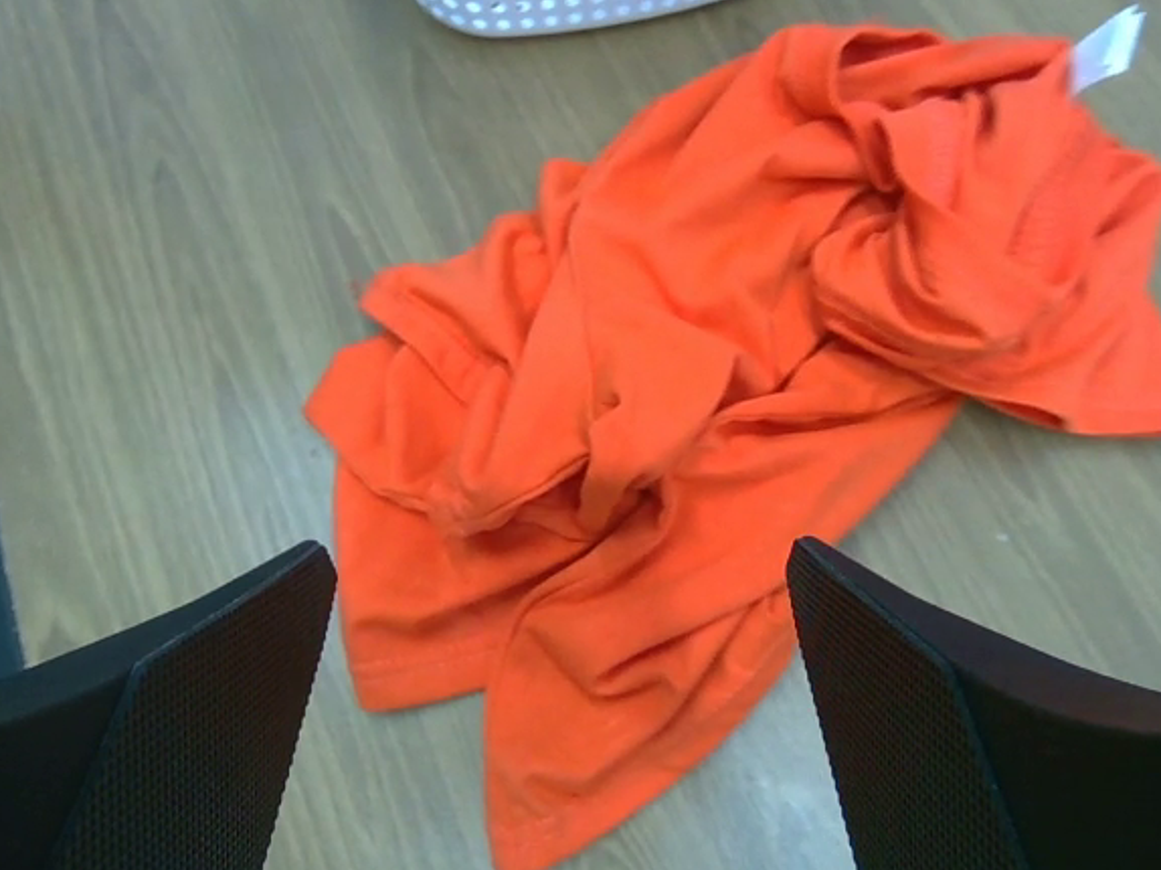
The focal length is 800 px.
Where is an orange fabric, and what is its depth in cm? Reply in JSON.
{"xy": [682, 367], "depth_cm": 27.4}
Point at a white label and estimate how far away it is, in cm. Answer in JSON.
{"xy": [1103, 55], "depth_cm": 27.8}
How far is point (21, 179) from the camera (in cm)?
38.4
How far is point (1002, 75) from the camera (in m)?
0.30
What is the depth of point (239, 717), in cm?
11.2
